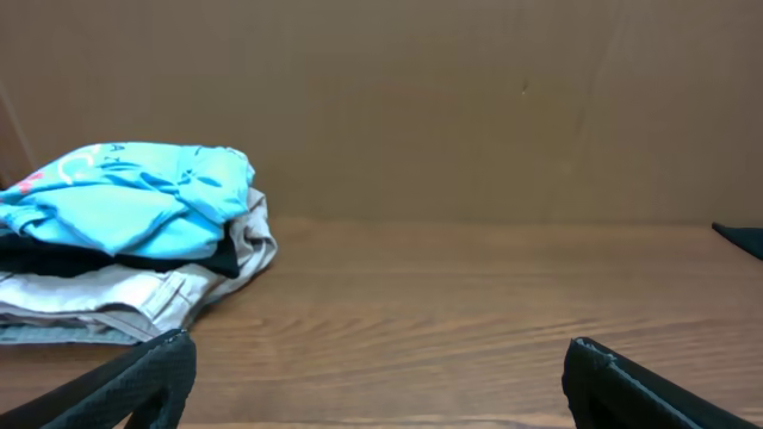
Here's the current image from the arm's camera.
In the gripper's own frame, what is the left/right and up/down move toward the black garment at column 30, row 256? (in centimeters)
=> left: 30.8, then down: 10.8
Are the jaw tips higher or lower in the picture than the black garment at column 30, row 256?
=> lower
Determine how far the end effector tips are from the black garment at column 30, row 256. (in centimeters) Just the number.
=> 39.0
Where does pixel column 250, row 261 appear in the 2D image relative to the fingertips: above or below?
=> above
